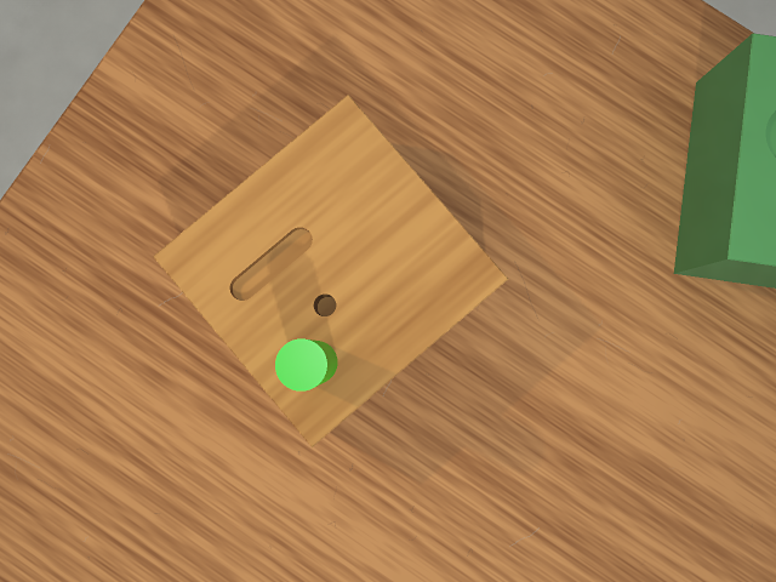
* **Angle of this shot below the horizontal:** 86 degrees
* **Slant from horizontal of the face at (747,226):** 0 degrees
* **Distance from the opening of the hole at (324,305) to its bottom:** 1.6 cm
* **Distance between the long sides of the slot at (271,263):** 1.0 cm
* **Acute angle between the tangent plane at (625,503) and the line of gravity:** 90 degrees
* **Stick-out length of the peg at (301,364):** 4.9 cm
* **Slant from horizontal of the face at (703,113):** 90 degrees
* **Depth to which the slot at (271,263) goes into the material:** 0.5 cm
